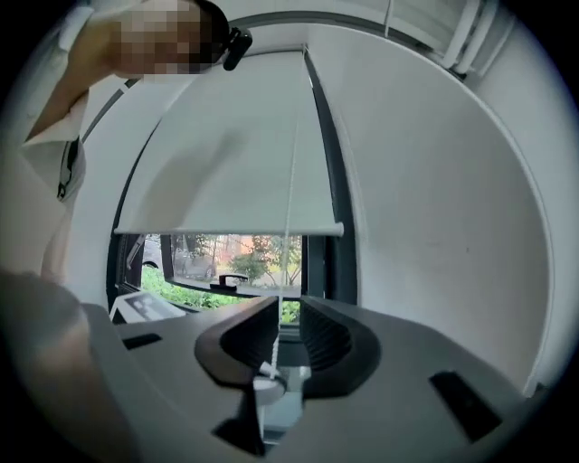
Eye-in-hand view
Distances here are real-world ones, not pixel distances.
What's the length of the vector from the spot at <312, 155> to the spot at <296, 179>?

8 cm

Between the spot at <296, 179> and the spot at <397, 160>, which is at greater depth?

the spot at <296, 179>

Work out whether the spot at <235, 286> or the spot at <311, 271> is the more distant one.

the spot at <235, 286>

